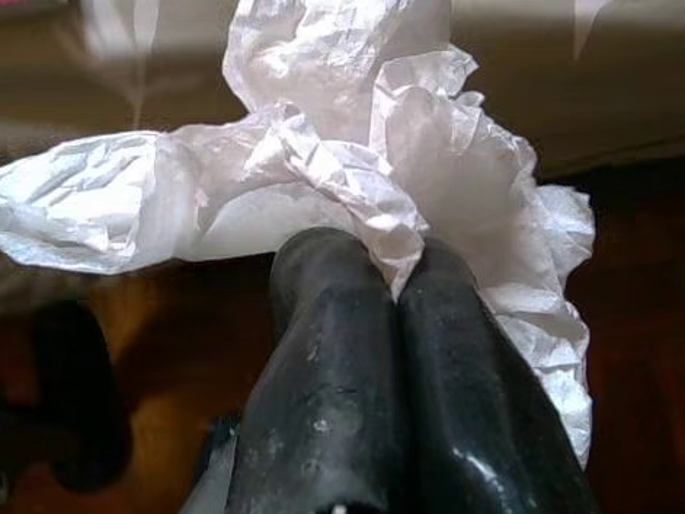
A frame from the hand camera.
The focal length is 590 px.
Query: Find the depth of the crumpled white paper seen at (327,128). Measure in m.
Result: The estimated depth of the crumpled white paper seen at (327,128) from the camera is 0.110 m.
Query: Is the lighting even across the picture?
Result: No, bright in places, dark in others
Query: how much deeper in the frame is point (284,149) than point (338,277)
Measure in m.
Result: How much farther point (284,149) is than point (338,277) from the camera: 0.033 m.
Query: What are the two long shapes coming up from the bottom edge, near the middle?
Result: Black gripper fingers
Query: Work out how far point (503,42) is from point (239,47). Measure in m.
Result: Between point (503,42) and point (239,47), the distance is 0.154 m.
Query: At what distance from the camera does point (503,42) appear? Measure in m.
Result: The depth of point (503,42) is 0.234 m.
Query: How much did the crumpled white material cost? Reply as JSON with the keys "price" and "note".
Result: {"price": null, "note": "The photo doesn't show what it cost, so I can't tell."}
